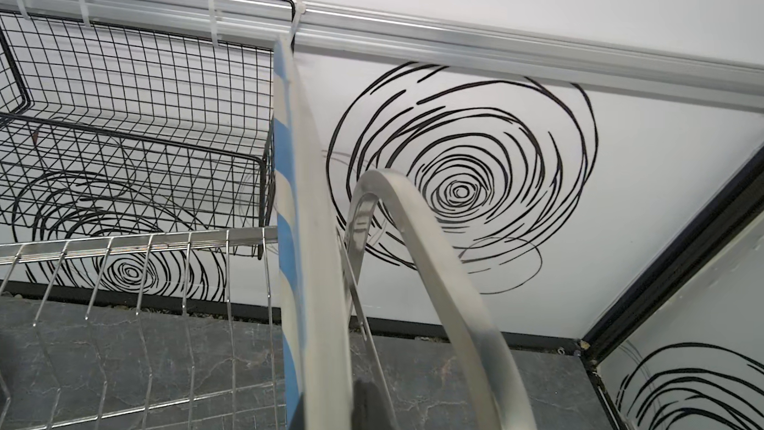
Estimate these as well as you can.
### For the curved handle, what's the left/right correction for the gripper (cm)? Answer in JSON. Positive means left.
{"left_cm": -4.4}

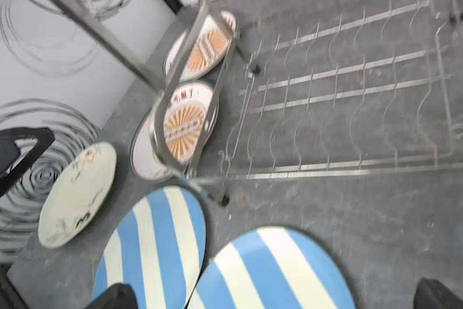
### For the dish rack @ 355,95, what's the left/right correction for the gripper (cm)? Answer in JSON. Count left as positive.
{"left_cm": -11.5}

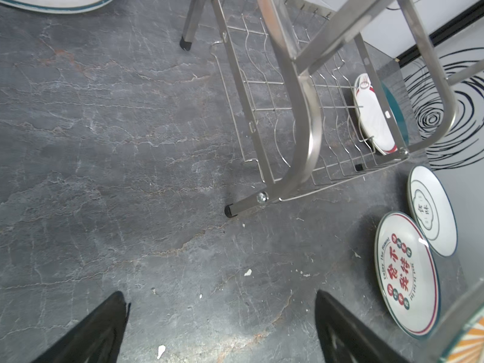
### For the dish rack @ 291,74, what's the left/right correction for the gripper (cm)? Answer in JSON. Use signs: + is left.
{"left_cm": -4.8}

